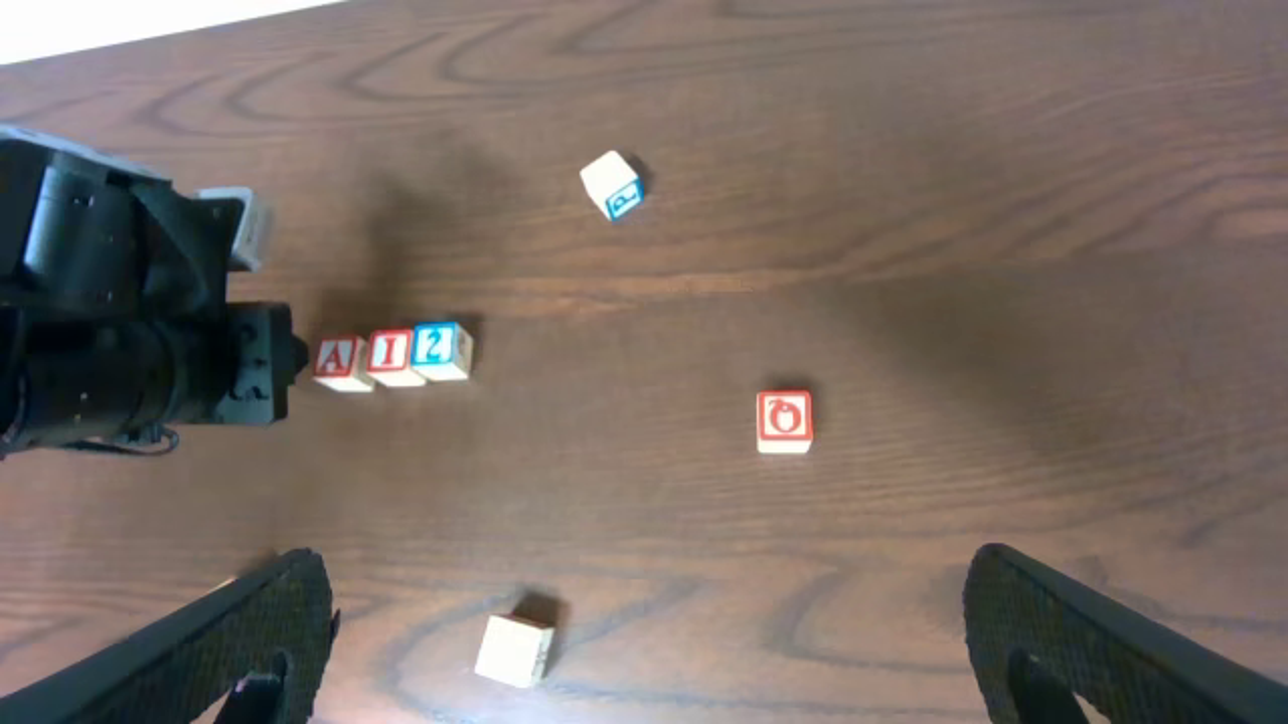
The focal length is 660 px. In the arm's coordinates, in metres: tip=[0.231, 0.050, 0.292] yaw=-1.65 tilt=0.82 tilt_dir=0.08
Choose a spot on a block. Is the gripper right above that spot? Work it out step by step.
Block: pixel (516, 640)
Spot straight below the gripper: (729, 614)
Offset right in the image: about -0.115 m
Offset up in the image: about -0.015 m
Image right, in the arm's axes = (cos(yaw), sin(yaw)) = (cos(-1.65), sin(-1.65)) = (-0.079, -0.997)
Image up, in the arm's axes = (-sin(yaw), cos(yaw)) = (0.997, -0.079)
Move = offset right * image right + offset up * image up = -0.115 * (-0.079, -0.997) + (-0.015) * (0.997, -0.079) = (-0.006, 0.116) m
Goal = tip + move = (0.231, 0.050) + (-0.006, 0.116) = (0.225, 0.166) m
Distance to move = sqrt((-0.006)^2 + 0.116^2) = 0.116 m
Lined up (within 0.02 m)? 0.116 >= 0.02, so no
